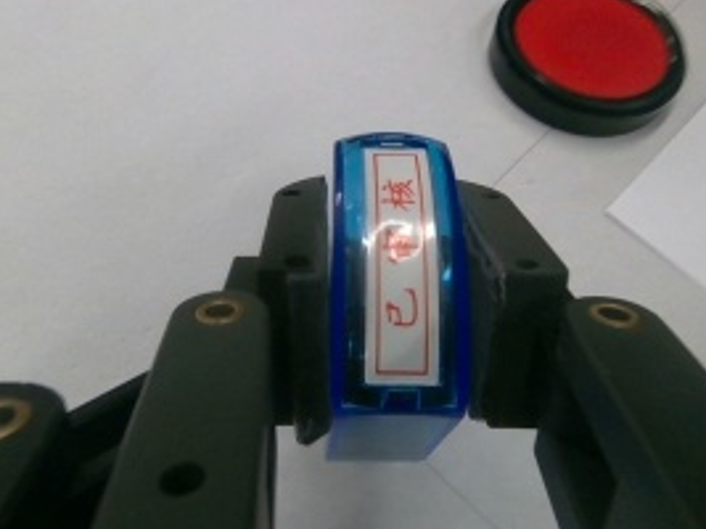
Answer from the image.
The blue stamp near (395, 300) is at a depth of 9.4cm.
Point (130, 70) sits 20.4cm from the camera.
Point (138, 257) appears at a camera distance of 17.0cm.
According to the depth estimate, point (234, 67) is 20.8cm from the camera.
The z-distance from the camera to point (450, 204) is 10.1cm.
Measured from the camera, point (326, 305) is 8.6cm away.
